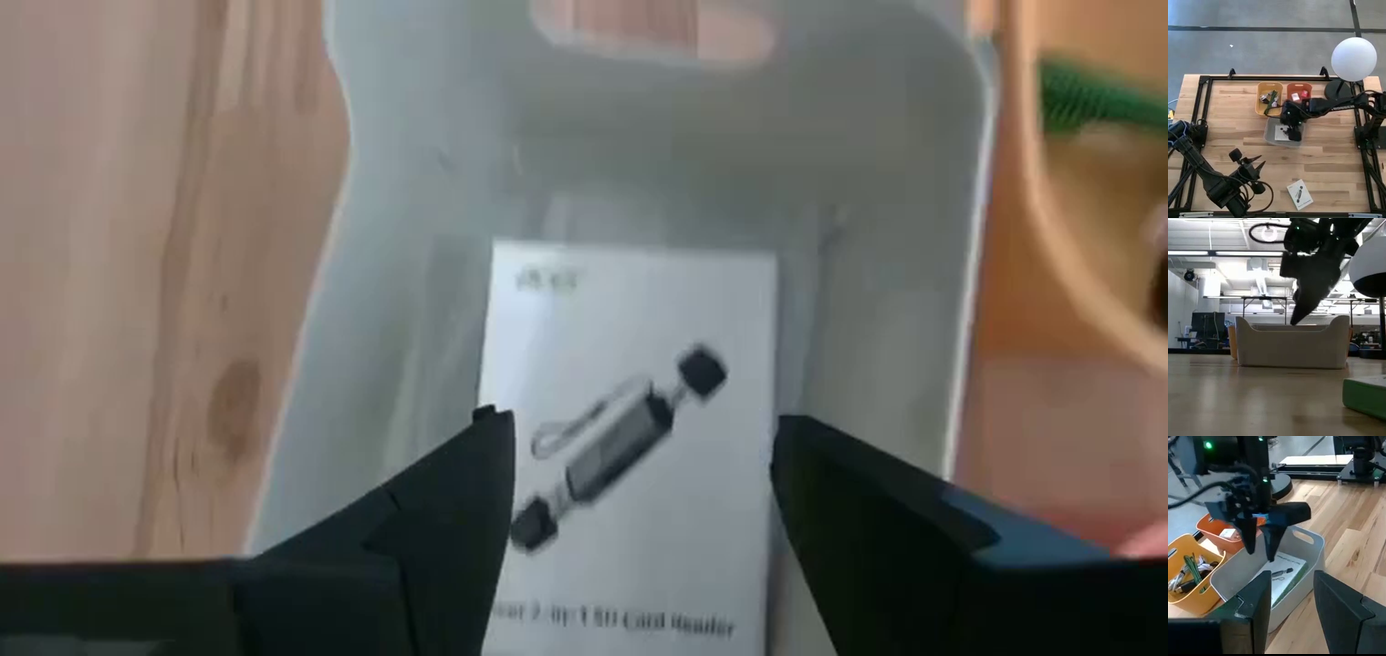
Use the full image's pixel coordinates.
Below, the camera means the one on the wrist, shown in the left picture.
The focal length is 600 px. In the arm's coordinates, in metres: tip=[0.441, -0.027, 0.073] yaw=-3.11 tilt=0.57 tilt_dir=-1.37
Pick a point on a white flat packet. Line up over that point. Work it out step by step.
White flat packet: pixel (628, 429)
Where the gripper would land: (654, 440)
Gap right in the picture: about -0.008 m
Gap up in the picture: about 0.003 m
Picture right, in the arm's axes = (cos(yaw), sin(yaw)) = (cos(-3.11), sin(-3.11)) = (-1.000, -0.032)
Picture up, in the arm's axes = (-sin(yaw), cos(yaw)) = (0.032, -1.000)
Move = gap right * picture right + gap up * picture up = -0.008 * (-1.000, -0.032) + 0.003 * (0.032, -1.000) = (0.008, -0.003) m
New position = tip + move = (0.441, -0.027) + (0.008, -0.003) = (0.449, -0.030) m
Length of the move = sqrt(0.008^2 + (-0.003)^2) = 0.009 m
Lined up before moving (within 0.02 m)? 0.009 < 0.02, so yes
